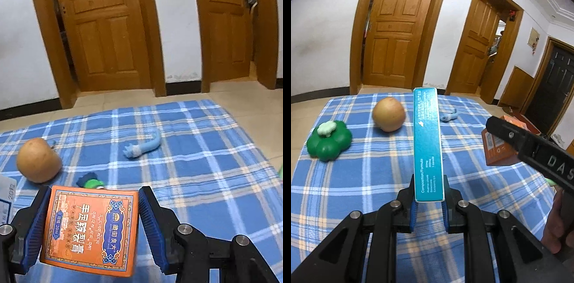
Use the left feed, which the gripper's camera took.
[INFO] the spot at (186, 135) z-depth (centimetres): 35.2
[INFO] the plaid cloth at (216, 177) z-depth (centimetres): 26.7
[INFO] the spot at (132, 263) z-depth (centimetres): 8.0
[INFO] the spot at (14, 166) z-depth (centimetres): 31.0
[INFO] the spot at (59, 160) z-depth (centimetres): 27.7
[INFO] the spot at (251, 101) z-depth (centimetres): 165.9
